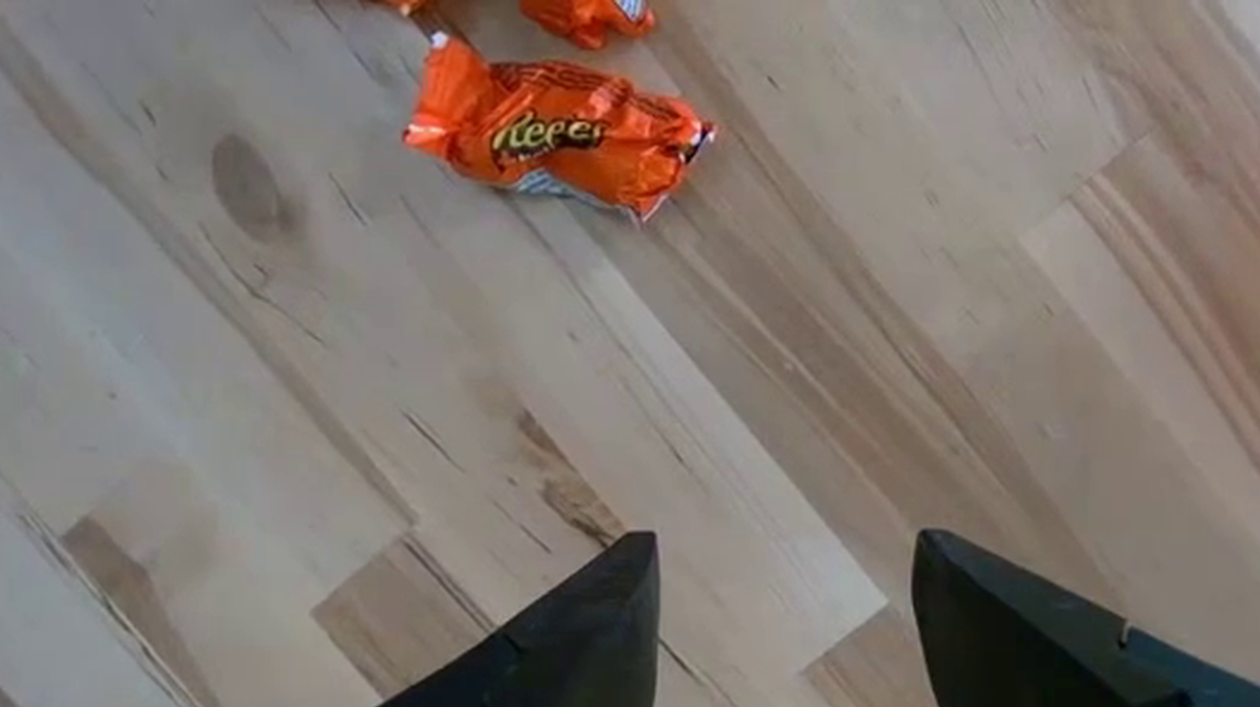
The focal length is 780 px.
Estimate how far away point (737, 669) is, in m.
0.219
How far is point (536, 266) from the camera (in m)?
0.213
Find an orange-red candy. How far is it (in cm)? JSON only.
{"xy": [543, 127], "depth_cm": 19.1}
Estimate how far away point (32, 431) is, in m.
0.222
